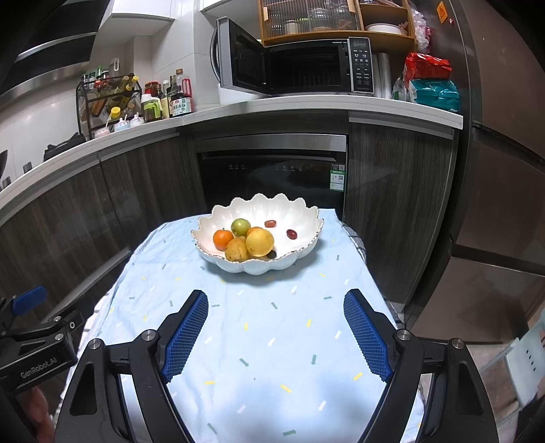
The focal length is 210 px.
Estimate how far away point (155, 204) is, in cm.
69.7
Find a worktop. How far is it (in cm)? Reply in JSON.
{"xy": [273, 341], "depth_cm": 27.7}
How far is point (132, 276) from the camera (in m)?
0.40
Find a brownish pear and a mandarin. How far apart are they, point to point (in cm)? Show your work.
Brownish pear: at (237, 249), depth ≈ 41.3 cm
Mandarin: at (223, 239), depth ≈ 45.3 cm
Gap across the image ≈ 4.4 cm
Depth gap = 45.3 − 41.3 = 4.0 cm
Total distance = √(gap across the image² + depth gap²) = √(4.4² + 4.0²) = 5.9 cm
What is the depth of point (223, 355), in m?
0.26
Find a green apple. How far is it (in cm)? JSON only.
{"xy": [241, 227], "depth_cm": 48.1}
